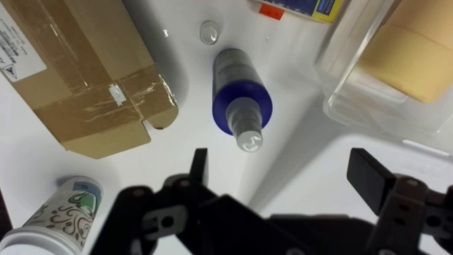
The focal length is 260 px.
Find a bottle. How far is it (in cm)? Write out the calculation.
Location: (241, 97)
Edge pixels: (213, 100), (271, 100)
Span in pixels = 271 - 213 = 58 px
Physical span: about 4.7 cm
Distance from the camera = focal length * physical span / span in pixels = 260 * 4.7 / 58 = 21.1 cm
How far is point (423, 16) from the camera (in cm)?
25.4
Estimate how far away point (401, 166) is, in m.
0.272
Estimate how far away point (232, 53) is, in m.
0.301
